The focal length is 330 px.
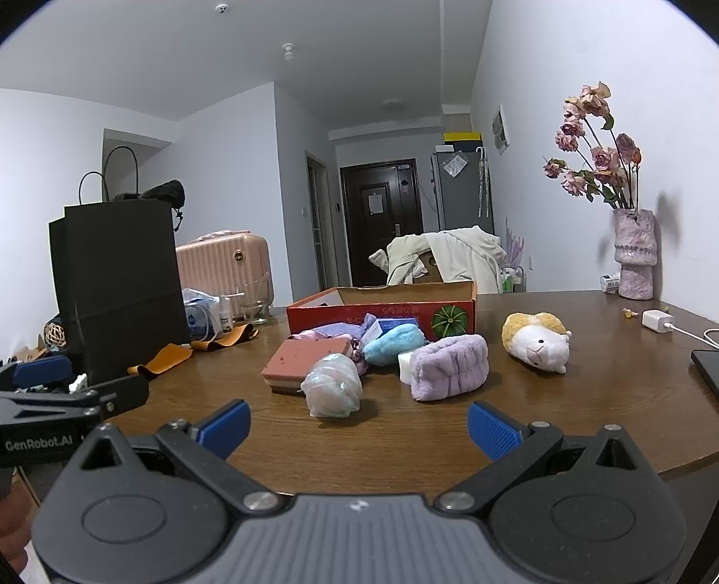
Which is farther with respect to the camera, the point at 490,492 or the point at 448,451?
the point at 448,451

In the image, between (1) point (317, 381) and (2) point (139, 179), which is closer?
(1) point (317, 381)

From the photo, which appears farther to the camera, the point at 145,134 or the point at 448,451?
the point at 145,134

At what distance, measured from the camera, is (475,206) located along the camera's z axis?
9.938 ft

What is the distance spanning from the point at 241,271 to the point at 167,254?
10.53 inches

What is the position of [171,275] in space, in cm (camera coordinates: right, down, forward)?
(-39.0, -10.1, 60.4)

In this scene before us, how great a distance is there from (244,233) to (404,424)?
2.478ft

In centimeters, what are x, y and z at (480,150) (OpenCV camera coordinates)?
(117.4, -172.3, 283.9)

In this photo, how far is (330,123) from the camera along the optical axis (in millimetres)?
4079

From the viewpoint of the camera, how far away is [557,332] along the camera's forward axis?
398mm

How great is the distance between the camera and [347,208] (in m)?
4.949

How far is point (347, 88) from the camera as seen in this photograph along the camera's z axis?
9.869 ft

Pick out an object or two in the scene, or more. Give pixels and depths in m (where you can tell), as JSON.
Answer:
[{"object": "white charger", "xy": [656, 321]}, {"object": "sponge", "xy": [301, 359], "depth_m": 0.402}, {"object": "plastic bag", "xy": [332, 386], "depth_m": 0.313}, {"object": "towel", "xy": [449, 373], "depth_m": 0.336}, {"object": "box", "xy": [382, 309], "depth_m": 0.520}, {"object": "sheep", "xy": [537, 343], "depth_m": 0.353}]

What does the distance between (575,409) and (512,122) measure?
2.217 metres

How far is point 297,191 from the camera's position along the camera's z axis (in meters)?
3.289

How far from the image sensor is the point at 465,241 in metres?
1.356

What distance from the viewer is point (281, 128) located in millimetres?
2856

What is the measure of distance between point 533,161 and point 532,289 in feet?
2.711
